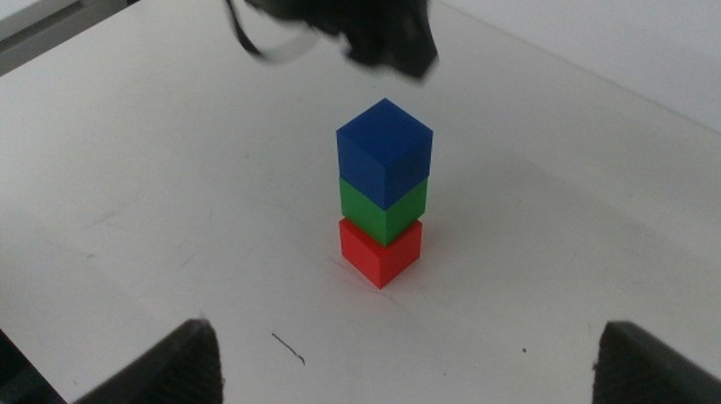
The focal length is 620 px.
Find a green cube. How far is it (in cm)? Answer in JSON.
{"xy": [380, 222], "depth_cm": 47.8}
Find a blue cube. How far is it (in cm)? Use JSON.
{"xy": [383, 141], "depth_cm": 43.7}
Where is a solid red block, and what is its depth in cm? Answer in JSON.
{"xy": [380, 262], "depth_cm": 50.6}
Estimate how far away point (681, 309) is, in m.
0.529
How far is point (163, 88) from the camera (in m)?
0.686
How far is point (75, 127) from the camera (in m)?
0.647
